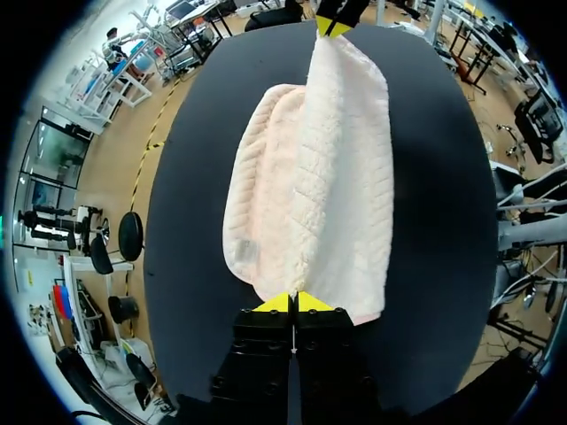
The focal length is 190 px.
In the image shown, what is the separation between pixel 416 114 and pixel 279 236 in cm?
30.3

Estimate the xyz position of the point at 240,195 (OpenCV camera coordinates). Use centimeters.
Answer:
(-6.9, -3.3, 25.1)

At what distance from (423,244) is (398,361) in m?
0.180

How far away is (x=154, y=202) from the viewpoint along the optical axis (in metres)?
0.298

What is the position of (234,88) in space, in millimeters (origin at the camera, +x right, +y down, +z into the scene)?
(-115, -265, 302)

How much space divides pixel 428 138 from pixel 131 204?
2.064 m

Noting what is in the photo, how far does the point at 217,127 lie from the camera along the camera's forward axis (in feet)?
0.957

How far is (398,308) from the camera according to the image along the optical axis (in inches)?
7.88

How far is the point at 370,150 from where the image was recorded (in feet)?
0.618

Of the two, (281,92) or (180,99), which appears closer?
(281,92)

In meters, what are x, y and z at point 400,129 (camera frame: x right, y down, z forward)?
(0.170, -0.139, 0.232)

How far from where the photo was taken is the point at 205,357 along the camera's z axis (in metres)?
0.231

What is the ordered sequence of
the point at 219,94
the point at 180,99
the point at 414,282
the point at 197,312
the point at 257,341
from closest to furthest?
the point at 257,341 < the point at 414,282 < the point at 197,312 < the point at 219,94 < the point at 180,99

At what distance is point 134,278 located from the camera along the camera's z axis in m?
1.190

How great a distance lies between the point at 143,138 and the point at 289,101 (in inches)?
82.37

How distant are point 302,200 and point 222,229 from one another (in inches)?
6.58

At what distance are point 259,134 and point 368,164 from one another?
6.62 inches

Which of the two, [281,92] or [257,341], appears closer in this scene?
[257,341]

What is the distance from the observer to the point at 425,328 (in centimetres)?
18.5

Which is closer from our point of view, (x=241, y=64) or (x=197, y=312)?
(x=197, y=312)

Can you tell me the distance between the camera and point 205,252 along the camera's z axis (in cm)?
25.9

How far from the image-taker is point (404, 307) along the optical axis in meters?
0.198

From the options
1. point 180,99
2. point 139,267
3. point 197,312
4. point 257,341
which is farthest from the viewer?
point 180,99
